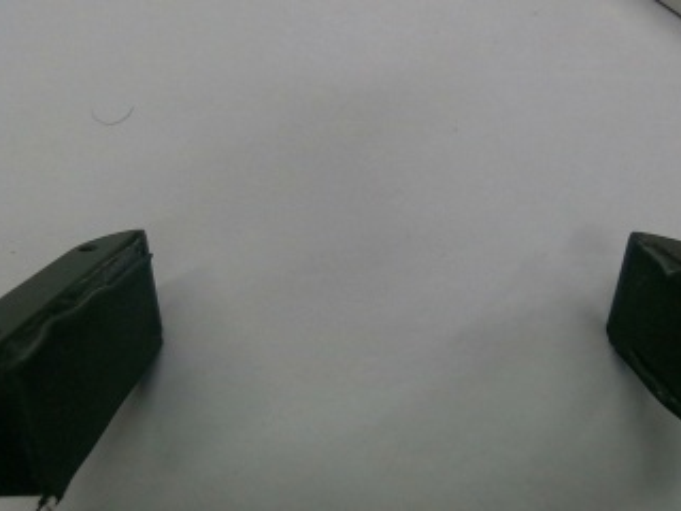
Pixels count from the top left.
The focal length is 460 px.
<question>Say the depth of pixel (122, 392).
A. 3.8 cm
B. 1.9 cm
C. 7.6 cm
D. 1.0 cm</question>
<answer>C. 7.6 cm</answer>
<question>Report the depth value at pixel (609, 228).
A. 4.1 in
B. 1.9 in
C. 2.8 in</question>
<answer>A. 4.1 in</answer>
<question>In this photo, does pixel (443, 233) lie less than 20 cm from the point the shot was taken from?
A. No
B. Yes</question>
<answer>B. Yes</answer>
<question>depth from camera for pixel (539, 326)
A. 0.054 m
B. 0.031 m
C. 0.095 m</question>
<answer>C. 0.095 m</answer>
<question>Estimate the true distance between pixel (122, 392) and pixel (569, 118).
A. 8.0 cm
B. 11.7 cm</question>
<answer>B. 11.7 cm</answer>
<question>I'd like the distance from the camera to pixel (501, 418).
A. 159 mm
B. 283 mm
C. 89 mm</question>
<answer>C. 89 mm</answer>
